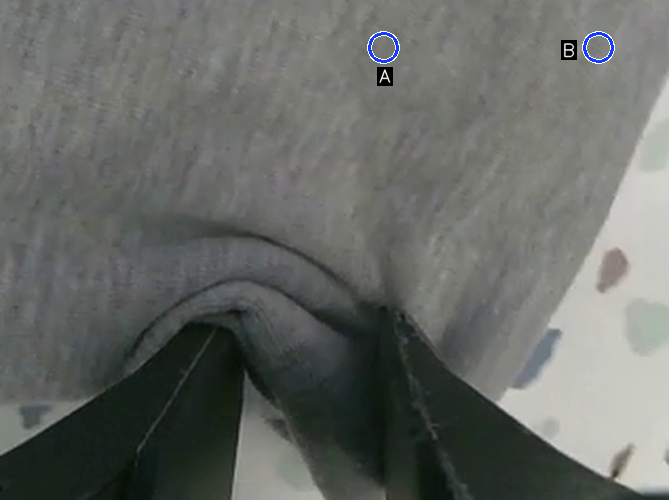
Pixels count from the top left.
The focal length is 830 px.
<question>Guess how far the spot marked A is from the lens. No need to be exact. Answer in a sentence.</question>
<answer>The depth of the spot marked A is 0.14 m.</answer>
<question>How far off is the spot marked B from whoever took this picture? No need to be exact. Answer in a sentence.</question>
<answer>Measured from the camera, the spot marked B is 0.15 m away.</answer>
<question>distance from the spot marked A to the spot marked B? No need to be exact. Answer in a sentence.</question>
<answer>The spot marked B lies at a distance from the spot marked A of about 0.04 m.</answer>
